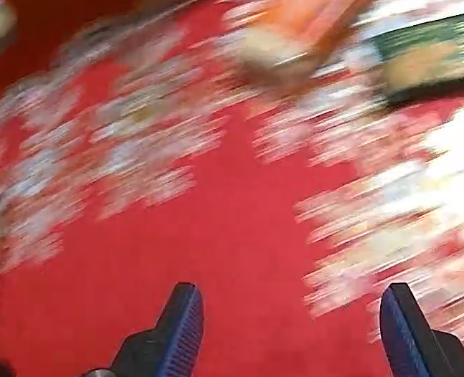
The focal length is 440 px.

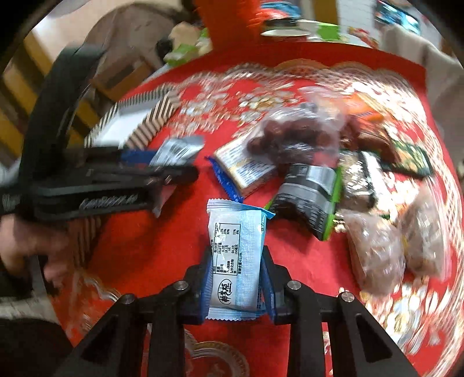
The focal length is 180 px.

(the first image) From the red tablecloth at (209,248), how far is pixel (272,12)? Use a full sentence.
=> Between the red tablecloth at (209,248) and pixel (272,12), the distance is 14.9 cm.
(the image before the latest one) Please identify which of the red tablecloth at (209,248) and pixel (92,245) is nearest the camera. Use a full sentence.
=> Of the red tablecloth at (209,248) and pixel (92,245), nearest the camera position is the red tablecloth at (209,248).
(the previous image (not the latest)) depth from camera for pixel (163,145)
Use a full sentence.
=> The scene depth at pixel (163,145) is 28.1 cm.
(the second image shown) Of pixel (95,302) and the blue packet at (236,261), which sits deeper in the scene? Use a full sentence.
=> Ranking pixel (95,302) and the blue packet at (236,261) by depth, the farther comes out as pixel (95,302).
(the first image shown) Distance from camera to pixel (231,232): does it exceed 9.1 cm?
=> Yes.
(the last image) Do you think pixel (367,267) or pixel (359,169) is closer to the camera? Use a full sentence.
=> Of pixel (367,267) and pixel (359,169), the lower depth value goes to pixel (367,267).
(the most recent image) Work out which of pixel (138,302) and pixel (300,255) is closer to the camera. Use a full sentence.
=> Between pixel (300,255) and pixel (138,302), the nearer to the camera turns out to be pixel (138,302).
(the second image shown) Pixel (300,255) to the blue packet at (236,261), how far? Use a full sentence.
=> Between pixel (300,255) and the blue packet at (236,261), the distance is 5.9 cm.
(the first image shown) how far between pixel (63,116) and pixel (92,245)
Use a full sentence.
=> The vector from pixel (63,116) to pixel (92,245) has a length of 14.5 cm.
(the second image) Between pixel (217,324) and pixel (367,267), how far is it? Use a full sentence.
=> The estimated distance from pixel (217,324) to pixel (367,267) is 12.2 cm.
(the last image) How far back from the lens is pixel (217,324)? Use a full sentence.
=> The distance from the camera to pixel (217,324) is 12.1 cm.
